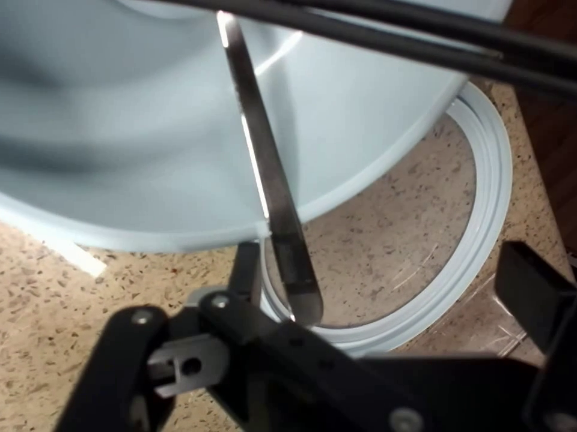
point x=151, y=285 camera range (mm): 224
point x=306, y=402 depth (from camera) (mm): 81
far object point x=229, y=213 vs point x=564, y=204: point x=564, y=204
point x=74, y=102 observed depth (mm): 159
